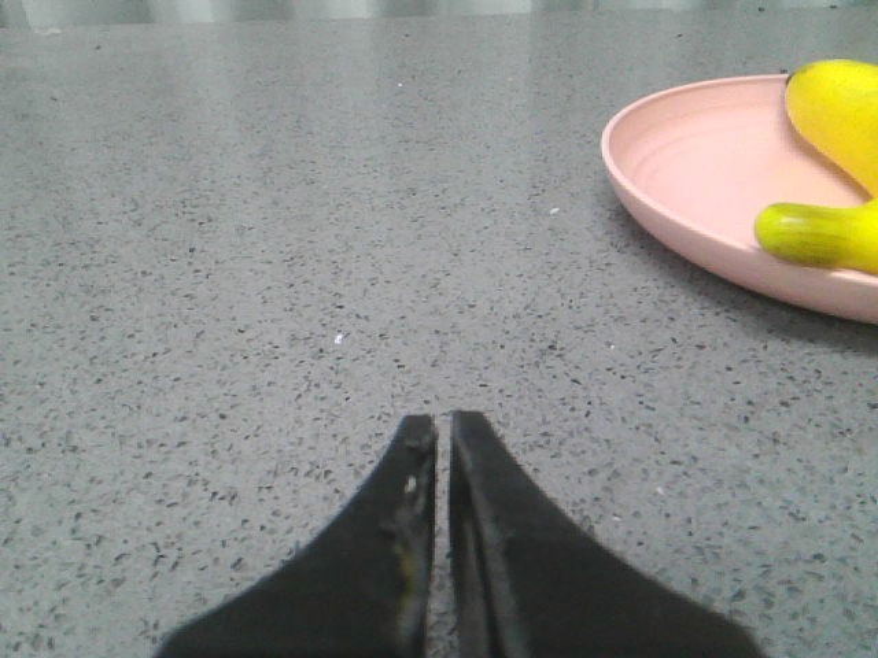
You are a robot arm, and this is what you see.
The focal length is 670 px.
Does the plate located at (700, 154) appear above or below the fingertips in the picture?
Above.
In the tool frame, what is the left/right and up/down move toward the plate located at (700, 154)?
Right: 12.7 centimeters, up: 2.4 centimeters.
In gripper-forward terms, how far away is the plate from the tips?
Approximately 22.7 centimeters.
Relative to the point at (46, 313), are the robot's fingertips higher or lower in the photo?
Lower.
